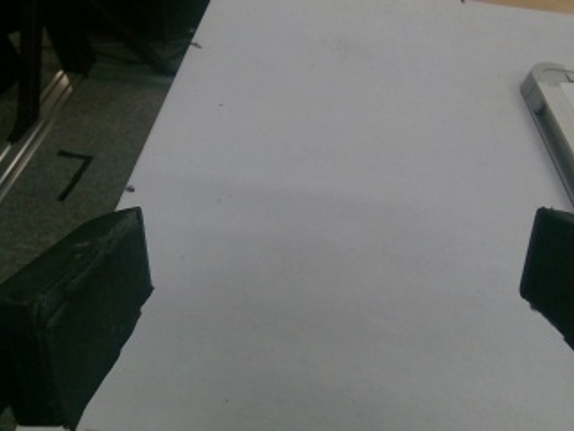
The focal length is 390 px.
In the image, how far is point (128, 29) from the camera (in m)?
1.15

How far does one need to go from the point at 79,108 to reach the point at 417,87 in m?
1.17

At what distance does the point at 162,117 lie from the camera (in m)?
0.21

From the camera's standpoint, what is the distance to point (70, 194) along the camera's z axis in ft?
3.18

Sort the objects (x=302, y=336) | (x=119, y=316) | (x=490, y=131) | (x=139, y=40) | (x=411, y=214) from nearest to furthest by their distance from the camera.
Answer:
(x=119, y=316), (x=302, y=336), (x=411, y=214), (x=490, y=131), (x=139, y=40)

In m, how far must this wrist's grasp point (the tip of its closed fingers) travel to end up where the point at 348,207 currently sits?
0.08

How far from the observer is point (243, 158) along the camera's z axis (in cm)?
19.9

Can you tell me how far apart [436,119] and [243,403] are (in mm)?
190

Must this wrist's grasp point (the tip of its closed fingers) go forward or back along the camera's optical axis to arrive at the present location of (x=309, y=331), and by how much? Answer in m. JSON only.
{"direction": "forward", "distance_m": 0.035}

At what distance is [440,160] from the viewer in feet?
0.69

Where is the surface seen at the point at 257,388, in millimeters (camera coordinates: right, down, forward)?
(-10, 59, 133)

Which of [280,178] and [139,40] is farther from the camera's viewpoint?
[139,40]

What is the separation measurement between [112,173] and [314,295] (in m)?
0.99

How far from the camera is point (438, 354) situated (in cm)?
14.5

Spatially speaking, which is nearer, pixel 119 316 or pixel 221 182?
pixel 119 316

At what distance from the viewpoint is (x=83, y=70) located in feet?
4.07

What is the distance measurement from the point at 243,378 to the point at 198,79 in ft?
0.57

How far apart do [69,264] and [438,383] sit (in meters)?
0.13

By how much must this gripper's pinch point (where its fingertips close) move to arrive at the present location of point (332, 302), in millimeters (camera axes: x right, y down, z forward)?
(6, 33, 43)

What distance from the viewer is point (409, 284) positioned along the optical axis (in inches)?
6.40

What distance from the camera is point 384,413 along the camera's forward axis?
0.13 m

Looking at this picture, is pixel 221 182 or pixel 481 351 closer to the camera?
pixel 481 351

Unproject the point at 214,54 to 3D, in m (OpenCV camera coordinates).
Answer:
(-0.047, -0.104, 0.253)

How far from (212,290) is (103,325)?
0.272 feet

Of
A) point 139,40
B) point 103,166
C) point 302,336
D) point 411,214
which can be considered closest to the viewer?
point 302,336

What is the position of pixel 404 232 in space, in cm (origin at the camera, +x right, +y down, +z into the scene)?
(5.4, 0.8, 17.9)

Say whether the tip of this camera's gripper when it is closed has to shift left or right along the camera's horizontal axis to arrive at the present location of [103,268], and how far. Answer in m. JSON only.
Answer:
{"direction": "left", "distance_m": 0.046}
